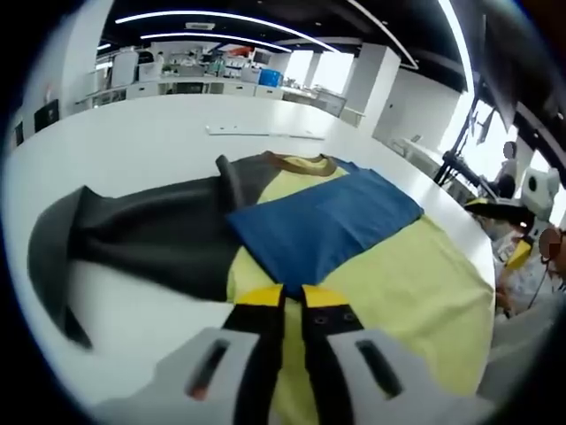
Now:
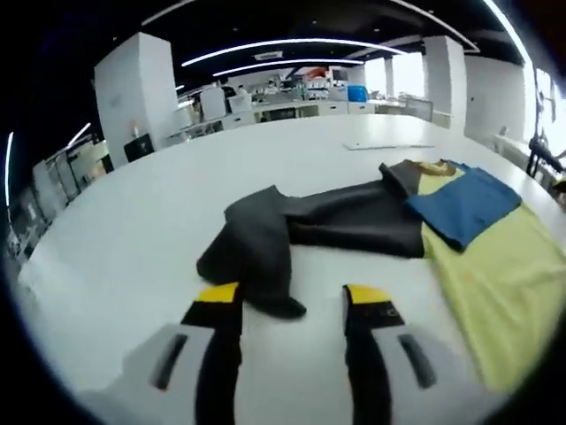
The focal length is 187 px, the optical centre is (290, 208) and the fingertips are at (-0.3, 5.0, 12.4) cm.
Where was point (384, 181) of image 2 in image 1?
[220, 179]
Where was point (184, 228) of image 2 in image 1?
out of view
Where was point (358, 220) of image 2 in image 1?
[159, 237]
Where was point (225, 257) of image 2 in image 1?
out of view
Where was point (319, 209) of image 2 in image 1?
[116, 218]
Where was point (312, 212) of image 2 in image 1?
[108, 222]
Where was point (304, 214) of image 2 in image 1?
[98, 225]
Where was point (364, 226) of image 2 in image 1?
[163, 246]
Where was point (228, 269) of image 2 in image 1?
out of view
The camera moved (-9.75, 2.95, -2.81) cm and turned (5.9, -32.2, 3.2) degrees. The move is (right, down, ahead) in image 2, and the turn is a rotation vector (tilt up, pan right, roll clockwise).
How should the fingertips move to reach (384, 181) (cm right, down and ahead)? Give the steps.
Match in image 1: (220, 179)
Lens distortion: too large to triangulate
Depth ≈ 24.5 cm
Right of the camera ≈ 13.6 cm
Down from the camera ≈ -3.9 cm
From the fingertips = (right, down, depth) - fingertips = (13.6, -3.9, 24.5) - (-0.3, 5.0, 12.4) = (13.9, -8.9, 12.1) cm
Would closing now pinch that exact spot? no
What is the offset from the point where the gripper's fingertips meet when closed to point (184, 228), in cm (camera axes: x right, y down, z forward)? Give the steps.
Match in image 1: out of view, so can't triangulate
Depth ≈ 21.7 cm
Right of the camera ≈ -13.9 cm
Down from the camera ≈ 2.7 cm
From the fingertips = (right, down, depth) - fingertips = (-13.9, 2.7, 21.7) - (-0.3, 5.0, 12.4) = (-13.6, -2.3, 9.3) cm
Would closing now pinch that exact spot? no
